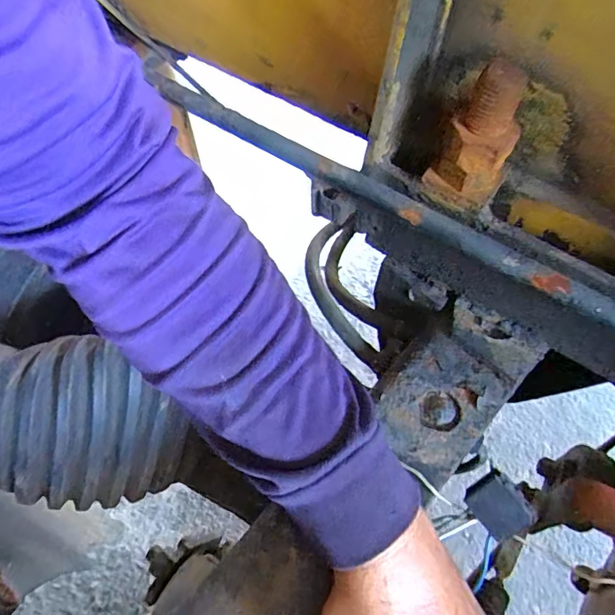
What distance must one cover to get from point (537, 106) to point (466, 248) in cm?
8.2

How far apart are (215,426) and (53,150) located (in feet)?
0.496

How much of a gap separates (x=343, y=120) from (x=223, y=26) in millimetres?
113

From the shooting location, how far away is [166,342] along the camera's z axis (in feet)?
0.748

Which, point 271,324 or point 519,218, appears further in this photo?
point 519,218

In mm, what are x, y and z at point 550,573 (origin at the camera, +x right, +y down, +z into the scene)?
(414, 454, 826)

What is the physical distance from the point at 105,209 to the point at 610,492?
0.421 meters

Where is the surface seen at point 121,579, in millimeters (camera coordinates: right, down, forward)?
(-316, 462, 817)

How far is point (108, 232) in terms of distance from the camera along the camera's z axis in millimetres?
218

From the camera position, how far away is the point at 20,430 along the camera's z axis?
0.941ft

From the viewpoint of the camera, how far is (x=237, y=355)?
0.229 metres

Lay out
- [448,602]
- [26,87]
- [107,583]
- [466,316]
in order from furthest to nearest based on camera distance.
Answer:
[107,583] → [466,316] → [448,602] → [26,87]

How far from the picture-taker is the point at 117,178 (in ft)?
0.690

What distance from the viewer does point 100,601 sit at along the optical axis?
0.803 metres

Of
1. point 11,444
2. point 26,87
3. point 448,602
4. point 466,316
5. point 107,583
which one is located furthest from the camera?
point 107,583

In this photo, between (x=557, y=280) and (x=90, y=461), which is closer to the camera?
(x=557, y=280)

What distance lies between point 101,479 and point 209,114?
25.0 centimetres

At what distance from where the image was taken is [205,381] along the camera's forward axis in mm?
232

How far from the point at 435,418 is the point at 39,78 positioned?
277mm

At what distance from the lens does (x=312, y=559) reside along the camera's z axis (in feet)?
0.886

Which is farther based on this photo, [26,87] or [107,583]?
[107,583]

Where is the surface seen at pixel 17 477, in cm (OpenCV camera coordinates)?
(-17.8, 10.5, 29.3)

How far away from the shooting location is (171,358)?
232mm
